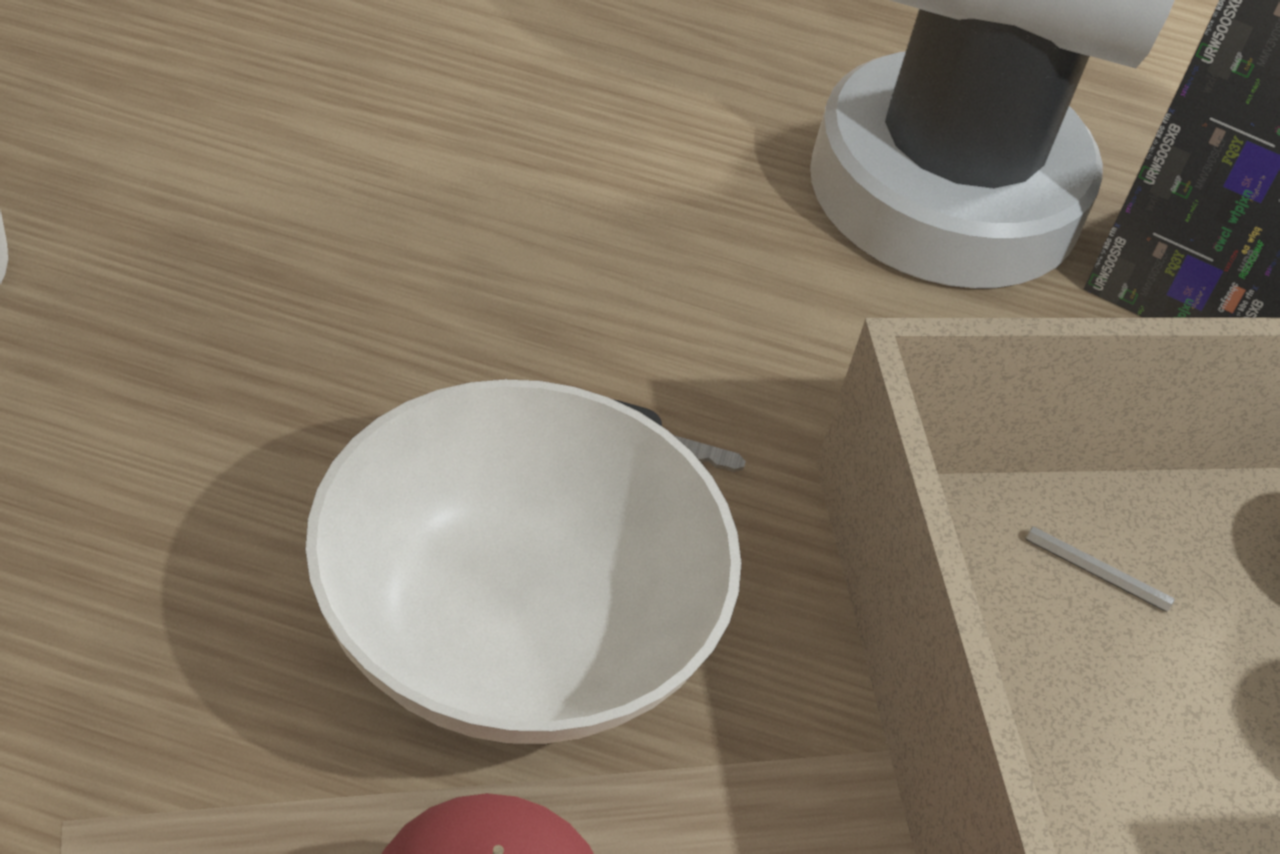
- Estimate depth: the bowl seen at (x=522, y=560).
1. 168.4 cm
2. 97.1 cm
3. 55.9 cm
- 3. 55.9 cm
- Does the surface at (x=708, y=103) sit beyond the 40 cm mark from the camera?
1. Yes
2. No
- 1. Yes
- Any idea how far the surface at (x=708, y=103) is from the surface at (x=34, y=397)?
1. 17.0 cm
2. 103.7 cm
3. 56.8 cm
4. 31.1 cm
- 4. 31.1 cm
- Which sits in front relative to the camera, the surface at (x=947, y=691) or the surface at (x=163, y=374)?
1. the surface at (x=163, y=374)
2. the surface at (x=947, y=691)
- 2. the surface at (x=947, y=691)
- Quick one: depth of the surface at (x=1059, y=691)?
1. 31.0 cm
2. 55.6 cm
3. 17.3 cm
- 2. 55.6 cm
